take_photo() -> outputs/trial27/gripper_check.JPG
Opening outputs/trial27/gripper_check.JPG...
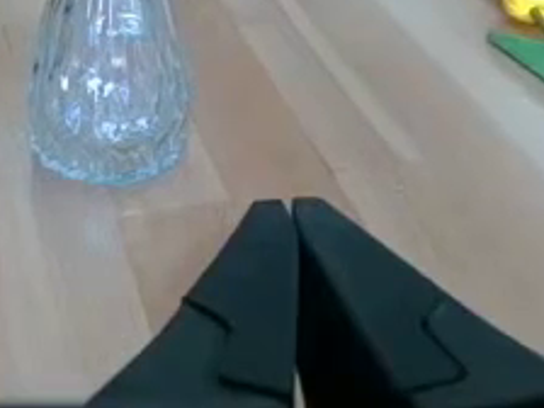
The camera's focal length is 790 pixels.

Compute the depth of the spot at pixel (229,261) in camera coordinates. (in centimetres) ~8.6 cm
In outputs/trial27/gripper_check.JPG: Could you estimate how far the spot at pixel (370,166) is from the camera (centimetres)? ~34.9 cm
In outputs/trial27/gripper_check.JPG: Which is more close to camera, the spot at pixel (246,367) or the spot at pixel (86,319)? the spot at pixel (246,367)
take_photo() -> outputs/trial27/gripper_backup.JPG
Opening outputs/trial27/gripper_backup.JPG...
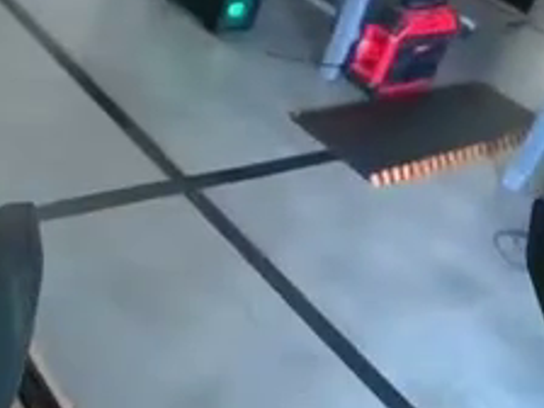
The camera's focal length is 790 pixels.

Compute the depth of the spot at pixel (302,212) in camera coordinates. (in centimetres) ~262.9 cm
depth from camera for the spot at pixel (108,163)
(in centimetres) ~250.9 cm
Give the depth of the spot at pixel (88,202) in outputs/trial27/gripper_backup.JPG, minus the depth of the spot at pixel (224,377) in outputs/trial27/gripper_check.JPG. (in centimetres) 225.3 cm
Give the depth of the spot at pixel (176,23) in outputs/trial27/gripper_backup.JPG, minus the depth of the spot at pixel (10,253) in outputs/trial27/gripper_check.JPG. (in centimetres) 328.9 cm
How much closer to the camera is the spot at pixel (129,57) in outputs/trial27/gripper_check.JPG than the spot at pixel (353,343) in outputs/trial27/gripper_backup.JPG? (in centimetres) 191.9 cm
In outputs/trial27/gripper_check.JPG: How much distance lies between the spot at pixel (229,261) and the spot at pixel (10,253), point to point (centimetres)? ~22.0 cm
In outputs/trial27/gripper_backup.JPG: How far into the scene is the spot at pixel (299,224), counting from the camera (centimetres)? ~257.2 cm
